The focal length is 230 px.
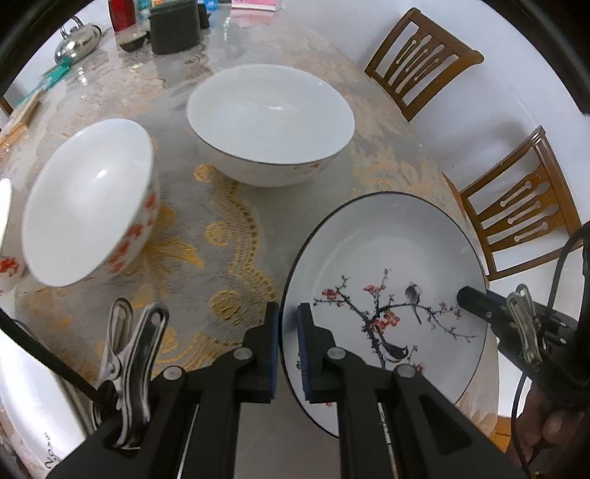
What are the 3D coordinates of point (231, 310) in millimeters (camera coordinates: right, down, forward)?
(-39, 43, 156)

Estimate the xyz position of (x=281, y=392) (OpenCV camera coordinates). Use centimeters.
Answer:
(-0.3, 10.5, 14.5)

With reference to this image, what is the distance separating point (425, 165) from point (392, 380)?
0.281m

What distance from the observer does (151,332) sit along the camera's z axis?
0.206ft

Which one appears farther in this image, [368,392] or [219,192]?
[219,192]

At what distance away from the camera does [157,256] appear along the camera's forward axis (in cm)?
15.6

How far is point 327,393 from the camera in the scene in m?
0.064

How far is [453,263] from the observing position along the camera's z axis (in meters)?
0.149

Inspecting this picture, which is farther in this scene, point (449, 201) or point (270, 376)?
point (449, 201)

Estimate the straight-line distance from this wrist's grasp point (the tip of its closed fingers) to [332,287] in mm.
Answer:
35

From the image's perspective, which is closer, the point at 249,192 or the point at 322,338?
the point at 322,338

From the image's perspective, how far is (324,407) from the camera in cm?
10.2

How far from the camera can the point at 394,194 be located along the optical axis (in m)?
0.140

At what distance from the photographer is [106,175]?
0.129 m

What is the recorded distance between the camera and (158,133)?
185 millimetres

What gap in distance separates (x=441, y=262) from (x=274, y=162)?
149 millimetres

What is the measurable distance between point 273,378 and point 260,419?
0.349ft

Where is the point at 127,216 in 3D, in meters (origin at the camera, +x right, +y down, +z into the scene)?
(-0.085, -0.019, 0.098)

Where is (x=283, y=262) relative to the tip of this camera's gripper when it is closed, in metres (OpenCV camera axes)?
(-0.002, -0.026, 0.042)

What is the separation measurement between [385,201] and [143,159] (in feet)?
0.526

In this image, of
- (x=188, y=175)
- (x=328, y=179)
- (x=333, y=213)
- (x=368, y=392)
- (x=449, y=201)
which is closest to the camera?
(x=368, y=392)

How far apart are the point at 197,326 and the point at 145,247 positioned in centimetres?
7.6

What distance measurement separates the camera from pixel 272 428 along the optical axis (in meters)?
0.135

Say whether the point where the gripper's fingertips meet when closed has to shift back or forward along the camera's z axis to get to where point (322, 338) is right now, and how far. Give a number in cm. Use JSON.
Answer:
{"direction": "back", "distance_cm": 4.2}

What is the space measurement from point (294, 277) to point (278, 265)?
0.051 metres

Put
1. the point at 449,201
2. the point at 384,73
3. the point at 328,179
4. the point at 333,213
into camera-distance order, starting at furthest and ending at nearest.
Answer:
the point at 384,73
the point at 449,201
the point at 328,179
the point at 333,213

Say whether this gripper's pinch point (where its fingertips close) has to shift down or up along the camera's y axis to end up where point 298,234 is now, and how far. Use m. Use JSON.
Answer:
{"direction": "up", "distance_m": 0.049}
